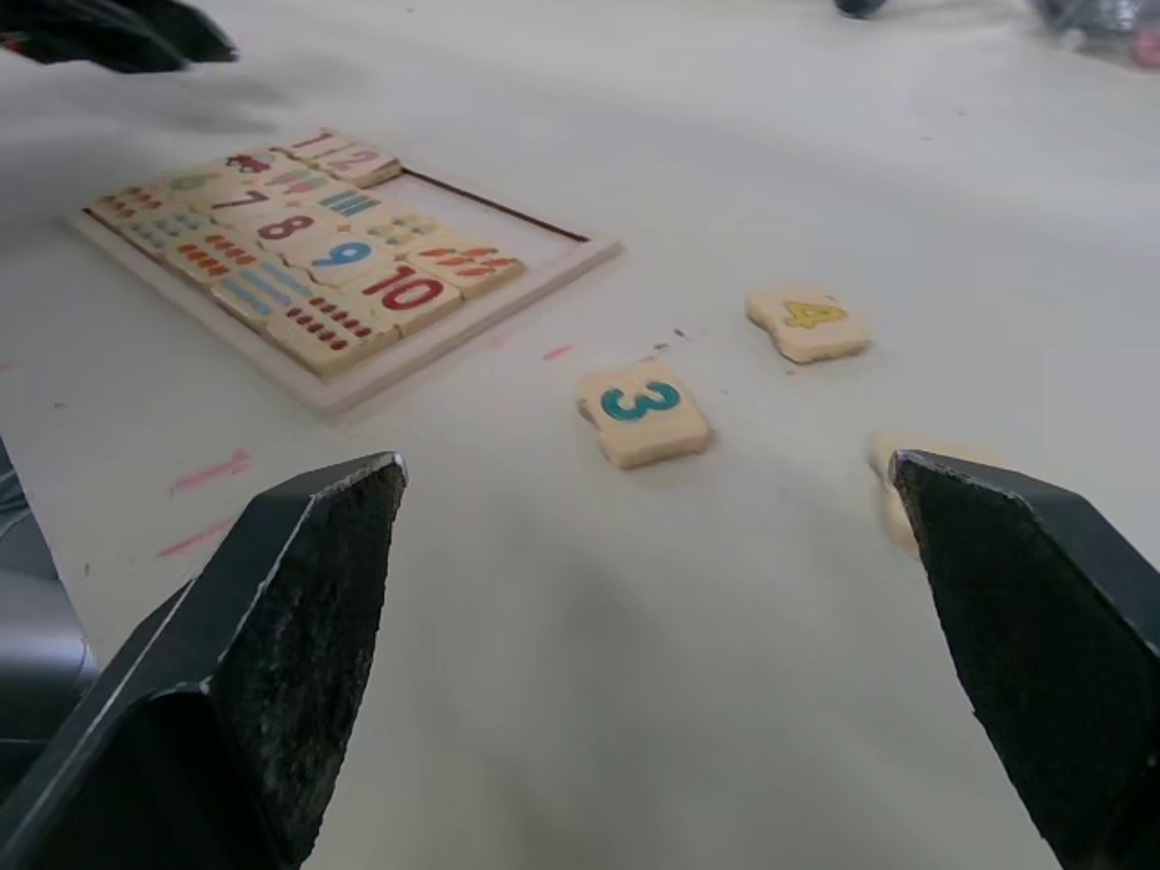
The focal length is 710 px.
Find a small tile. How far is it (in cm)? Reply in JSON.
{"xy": [642, 408], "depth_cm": 19.0}
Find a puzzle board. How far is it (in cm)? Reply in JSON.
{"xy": [207, 261], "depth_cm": 25.6}
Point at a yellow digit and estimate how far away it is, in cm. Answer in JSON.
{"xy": [807, 312], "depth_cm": 22.3}
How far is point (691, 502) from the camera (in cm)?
17.0
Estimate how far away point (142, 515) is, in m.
0.169
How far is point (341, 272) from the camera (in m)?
0.247
